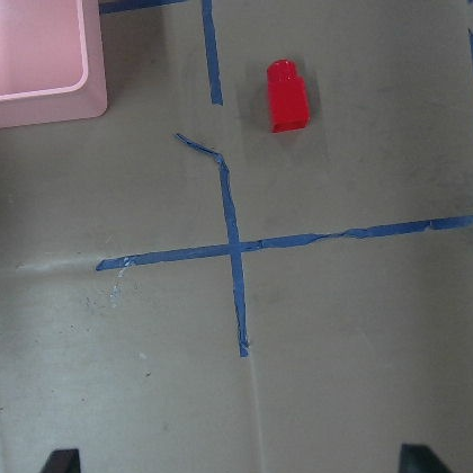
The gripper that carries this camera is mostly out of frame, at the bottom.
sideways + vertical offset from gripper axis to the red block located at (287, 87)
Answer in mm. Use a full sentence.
The alignment correction needed for the red block located at (287, 87) in the end effector's frame is 64mm to the right and 182mm up.

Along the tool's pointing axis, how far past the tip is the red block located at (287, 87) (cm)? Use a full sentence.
The along-axis distance from the fingertips to the red block located at (287, 87) works out to 31.4cm.

